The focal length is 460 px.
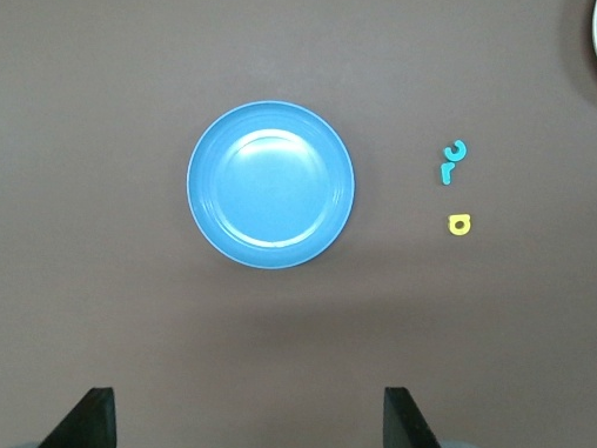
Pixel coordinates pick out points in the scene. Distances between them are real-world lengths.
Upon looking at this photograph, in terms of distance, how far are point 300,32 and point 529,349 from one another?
481 millimetres

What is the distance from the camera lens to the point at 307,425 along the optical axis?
604mm

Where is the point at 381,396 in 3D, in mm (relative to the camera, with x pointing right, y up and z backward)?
(107, -225, -595)

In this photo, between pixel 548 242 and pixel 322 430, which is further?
pixel 322 430

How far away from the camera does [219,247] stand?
552 mm

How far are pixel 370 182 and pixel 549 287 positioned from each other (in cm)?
25.6

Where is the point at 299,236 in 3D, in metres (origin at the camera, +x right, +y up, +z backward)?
(0.000, -0.016, -0.559)

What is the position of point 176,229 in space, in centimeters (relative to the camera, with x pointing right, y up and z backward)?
(-15.4, -0.7, -56.9)

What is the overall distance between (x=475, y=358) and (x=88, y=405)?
1.797 ft

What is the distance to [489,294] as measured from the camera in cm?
57.2

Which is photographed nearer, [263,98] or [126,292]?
[263,98]

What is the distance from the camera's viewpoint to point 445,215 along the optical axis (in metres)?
0.559

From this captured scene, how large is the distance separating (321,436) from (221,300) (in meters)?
0.228

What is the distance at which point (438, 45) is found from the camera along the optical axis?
53.0cm

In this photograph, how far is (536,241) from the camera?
0.561 metres

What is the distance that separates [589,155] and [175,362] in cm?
57.1

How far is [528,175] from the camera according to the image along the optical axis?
54.9 cm

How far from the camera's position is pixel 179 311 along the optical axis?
0.584 m

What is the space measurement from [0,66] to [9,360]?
386mm

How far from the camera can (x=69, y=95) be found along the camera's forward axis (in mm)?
547
